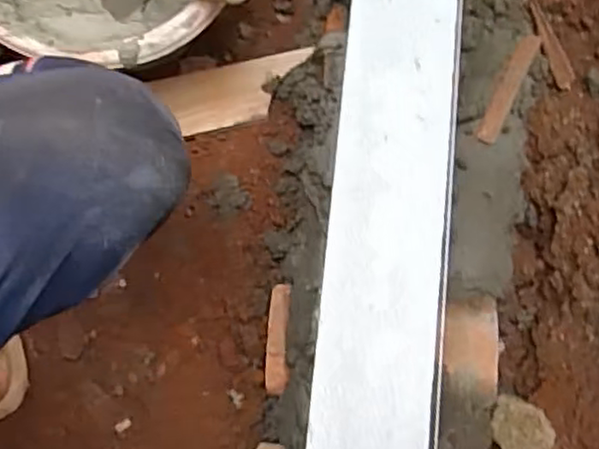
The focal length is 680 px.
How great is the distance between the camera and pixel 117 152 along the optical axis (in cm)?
41.0

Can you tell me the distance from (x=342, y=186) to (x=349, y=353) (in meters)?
0.107

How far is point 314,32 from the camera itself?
30.78 inches

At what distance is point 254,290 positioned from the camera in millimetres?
699

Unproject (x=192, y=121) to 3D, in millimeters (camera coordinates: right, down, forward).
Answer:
(-115, -112, 741)

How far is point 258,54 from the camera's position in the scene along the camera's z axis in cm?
80.0

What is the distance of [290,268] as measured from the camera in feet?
2.214

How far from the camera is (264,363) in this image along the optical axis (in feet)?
2.214

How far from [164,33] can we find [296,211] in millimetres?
229

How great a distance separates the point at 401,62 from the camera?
45.9 cm

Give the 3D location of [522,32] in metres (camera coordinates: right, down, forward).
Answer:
(0.241, -0.206, 0.712)

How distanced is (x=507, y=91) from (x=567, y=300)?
222mm

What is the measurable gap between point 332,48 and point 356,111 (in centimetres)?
27.6

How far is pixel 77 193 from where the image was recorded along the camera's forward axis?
1.322 ft

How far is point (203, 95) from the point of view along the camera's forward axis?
74.4cm

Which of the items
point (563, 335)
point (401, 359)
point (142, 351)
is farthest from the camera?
point (142, 351)

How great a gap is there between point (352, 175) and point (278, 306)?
0.882 feet

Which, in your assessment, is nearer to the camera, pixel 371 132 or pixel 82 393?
pixel 371 132

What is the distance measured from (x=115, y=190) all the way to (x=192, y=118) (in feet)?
1.122

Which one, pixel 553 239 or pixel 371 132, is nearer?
pixel 371 132

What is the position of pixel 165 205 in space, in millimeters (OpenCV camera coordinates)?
(-85, -12, 440)

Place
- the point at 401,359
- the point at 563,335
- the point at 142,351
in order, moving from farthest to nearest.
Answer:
the point at 142,351
the point at 563,335
the point at 401,359

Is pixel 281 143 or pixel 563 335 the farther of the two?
pixel 281 143
